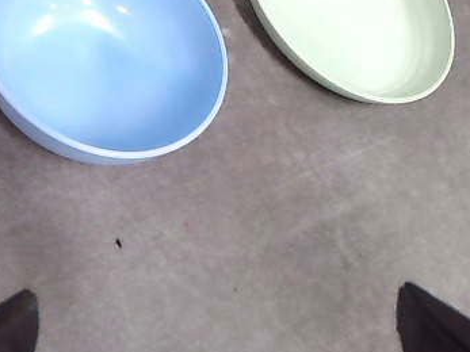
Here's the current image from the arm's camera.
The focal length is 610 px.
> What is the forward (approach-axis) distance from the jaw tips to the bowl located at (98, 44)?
Close to 27 cm.
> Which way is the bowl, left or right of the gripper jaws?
The bowl? left.
